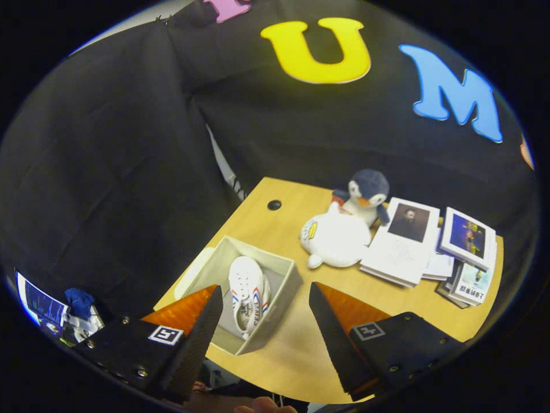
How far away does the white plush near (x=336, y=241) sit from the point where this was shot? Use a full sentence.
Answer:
Measured from the camera, the white plush near (x=336, y=241) is 44.3 centimetres away.
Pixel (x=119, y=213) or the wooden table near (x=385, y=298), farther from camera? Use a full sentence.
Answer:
Of pixel (x=119, y=213) and the wooden table near (x=385, y=298), the camera is farther from pixel (x=119, y=213).
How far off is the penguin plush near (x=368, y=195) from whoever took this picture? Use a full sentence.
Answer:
The picture puts the penguin plush near (x=368, y=195) at a depth of 41.7 centimetres.
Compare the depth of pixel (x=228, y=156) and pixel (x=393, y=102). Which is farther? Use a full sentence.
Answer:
Seen from the camera, of pixel (x=228, y=156) and pixel (x=393, y=102) the further one is pixel (x=228, y=156).
